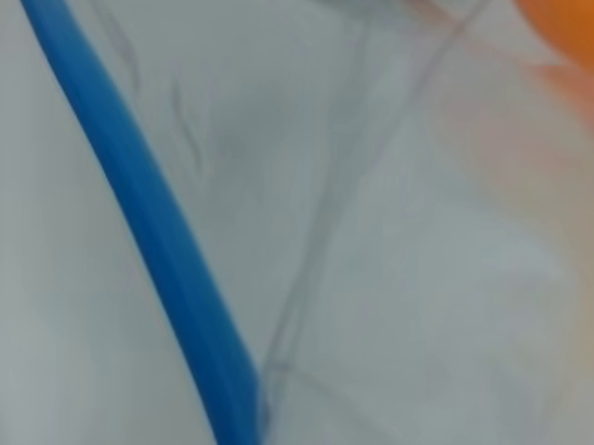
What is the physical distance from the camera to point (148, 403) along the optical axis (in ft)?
1.762

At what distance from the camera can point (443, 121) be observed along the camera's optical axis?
382mm

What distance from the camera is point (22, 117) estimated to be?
643mm

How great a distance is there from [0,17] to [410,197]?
374mm

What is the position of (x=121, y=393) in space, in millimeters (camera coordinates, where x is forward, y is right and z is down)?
(556, -89, 87)

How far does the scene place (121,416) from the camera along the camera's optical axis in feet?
1.823

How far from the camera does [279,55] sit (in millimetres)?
444

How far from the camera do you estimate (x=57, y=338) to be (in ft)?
1.983

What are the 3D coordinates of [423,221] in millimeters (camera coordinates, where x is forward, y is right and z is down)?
(379, 43, 0)

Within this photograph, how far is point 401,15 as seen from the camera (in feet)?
1.314

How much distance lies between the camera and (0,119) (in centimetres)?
66.3

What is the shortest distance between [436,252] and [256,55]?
12.8 centimetres

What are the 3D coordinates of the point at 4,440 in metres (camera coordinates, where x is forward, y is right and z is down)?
(0.647, -0.173, 0.129)

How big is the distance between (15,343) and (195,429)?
0.180 meters

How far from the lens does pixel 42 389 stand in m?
0.614
